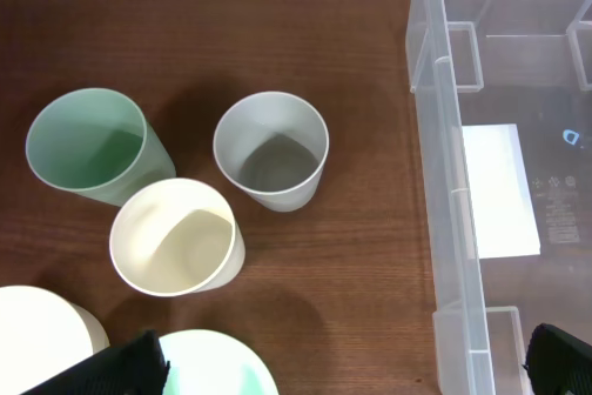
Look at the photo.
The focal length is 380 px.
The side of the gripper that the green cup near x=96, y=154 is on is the left.
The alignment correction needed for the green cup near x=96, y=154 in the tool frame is 205 millimeters left and 20 millimeters down.
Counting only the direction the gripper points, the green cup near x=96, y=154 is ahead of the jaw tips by 225 millimeters.
